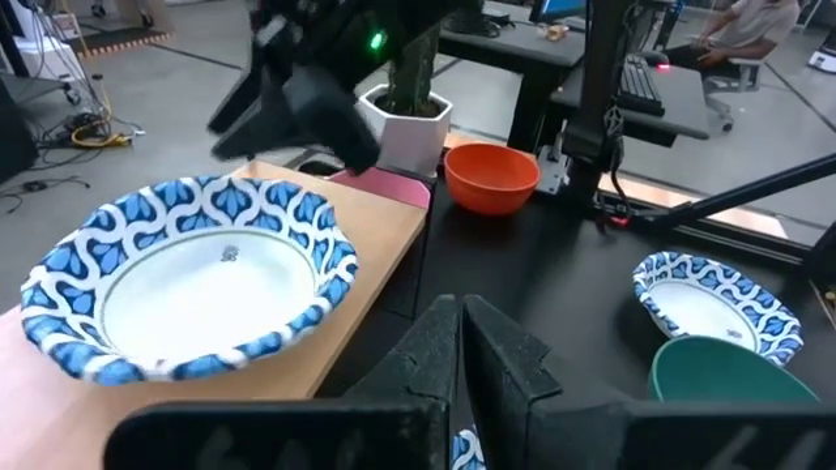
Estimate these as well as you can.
left or right the top patterned bowl at pixel (x=201, y=272) ... left
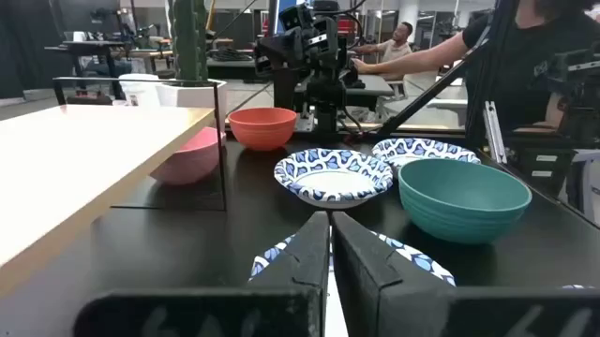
left or right the pink bowl at pixel (x=192, y=162) ... left
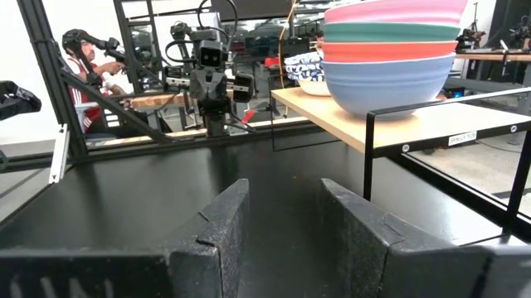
left or right the pink bowl at pixel (x=428, y=12) ... right
